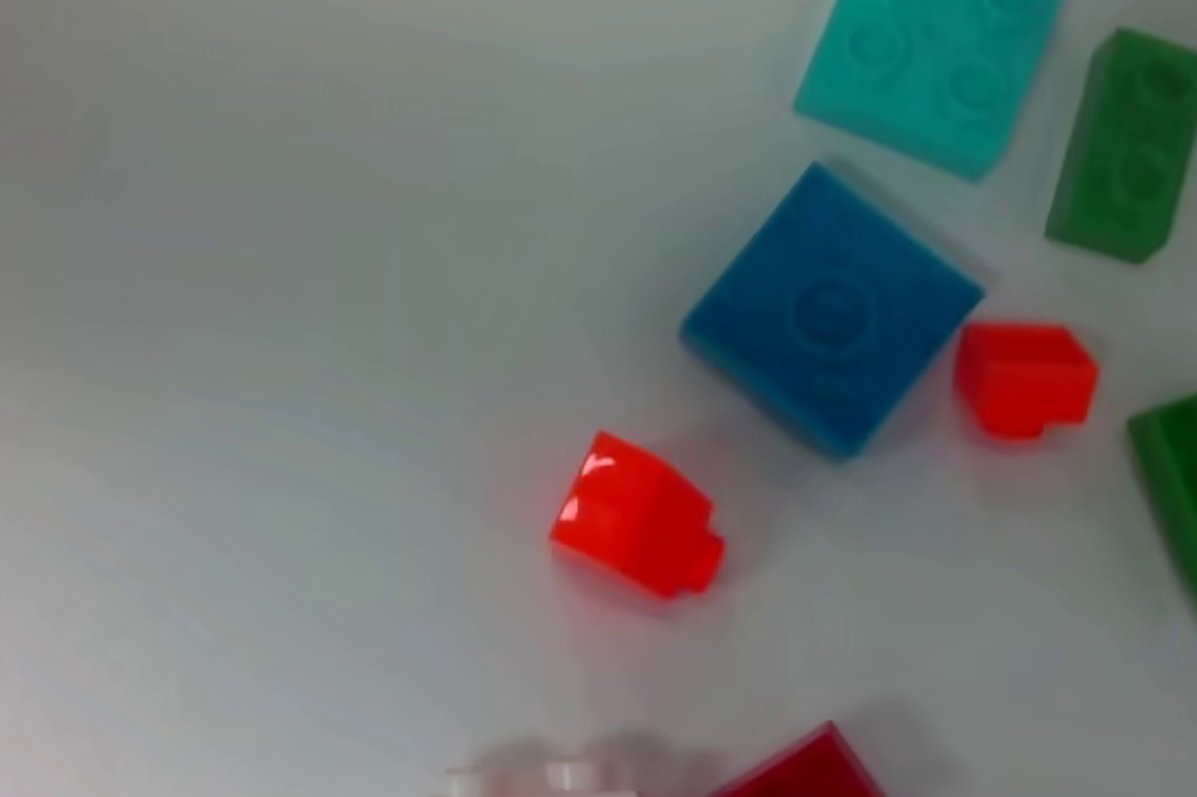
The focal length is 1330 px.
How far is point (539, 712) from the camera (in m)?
0.197
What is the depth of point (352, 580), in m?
0.198
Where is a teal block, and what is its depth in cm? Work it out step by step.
Pixel: (932, 53)
Edge pixels: (836, 4), (1032, 83)
Apparent size = sqrt((1032 - 836)^2 + (83 - 4)^2) = 211 px
Physical size: about 3.2 cm
Depth = focal length * physical size / apparent size = 1330 * 3.2 / 211 = 20.2 cm
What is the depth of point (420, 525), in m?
0.199
